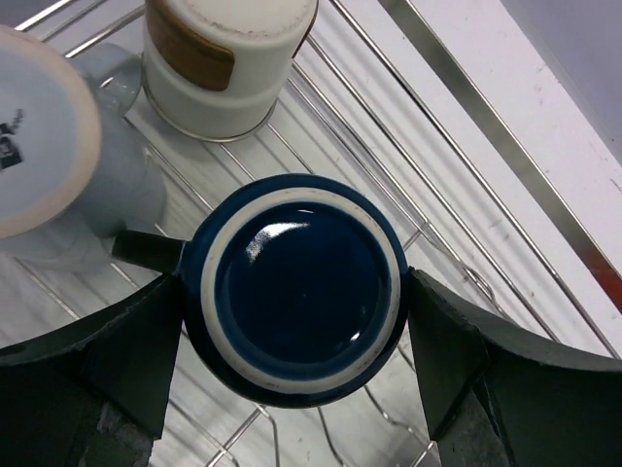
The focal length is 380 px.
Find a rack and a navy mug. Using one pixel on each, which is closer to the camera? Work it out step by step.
Rack: at (208, 433), depth ≈ 23.4 cm
Navy mug: at (293, 271), depth ≈ 12.7 cm
Compare the depths: 12.7 < 23.4
Closer to the camera: navy mug
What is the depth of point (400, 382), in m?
0.276
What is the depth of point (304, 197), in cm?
12.7
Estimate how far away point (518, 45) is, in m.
0.333
